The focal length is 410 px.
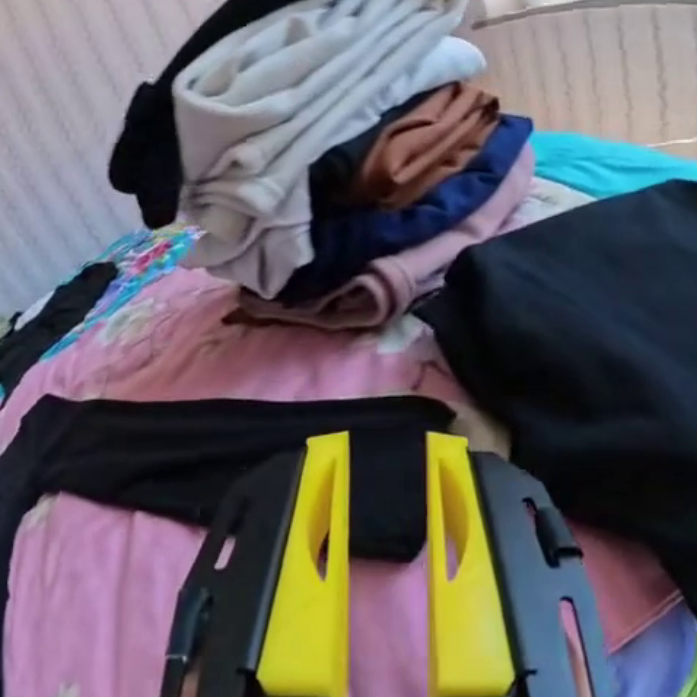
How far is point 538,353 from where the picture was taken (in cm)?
19.7

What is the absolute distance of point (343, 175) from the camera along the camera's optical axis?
0.299 m

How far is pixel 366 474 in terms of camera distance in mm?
240

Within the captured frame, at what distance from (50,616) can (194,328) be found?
376mm

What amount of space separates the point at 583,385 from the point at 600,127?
1.476m

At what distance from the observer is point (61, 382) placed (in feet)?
2.027

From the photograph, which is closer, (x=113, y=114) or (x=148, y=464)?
(x=148, y=464)

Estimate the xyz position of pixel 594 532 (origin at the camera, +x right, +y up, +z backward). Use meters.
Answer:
(0.121, -0.086, -0.163)

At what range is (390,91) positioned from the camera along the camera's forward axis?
320 millimetres

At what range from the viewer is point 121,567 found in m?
0.255

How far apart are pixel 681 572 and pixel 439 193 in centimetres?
34.3

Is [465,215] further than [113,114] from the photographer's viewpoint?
No

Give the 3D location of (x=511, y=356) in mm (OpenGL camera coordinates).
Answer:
(85, -2, -206)

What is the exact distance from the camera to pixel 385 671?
15.5 cm

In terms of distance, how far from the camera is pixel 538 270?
0.844ft

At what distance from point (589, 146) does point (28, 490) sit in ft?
3.281

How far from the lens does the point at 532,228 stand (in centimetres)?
31.4

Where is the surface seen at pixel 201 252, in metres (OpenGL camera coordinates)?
(-0.160, 0.108, -0.438)

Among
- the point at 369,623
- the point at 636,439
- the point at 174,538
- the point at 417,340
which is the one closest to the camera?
the point at 636,439

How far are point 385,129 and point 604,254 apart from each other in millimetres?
195

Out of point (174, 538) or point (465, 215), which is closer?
point (174, 538)

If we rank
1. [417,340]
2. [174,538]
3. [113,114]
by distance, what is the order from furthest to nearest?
[113,114]
[417,340]
[174,538]

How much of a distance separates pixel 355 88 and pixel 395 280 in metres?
0.156
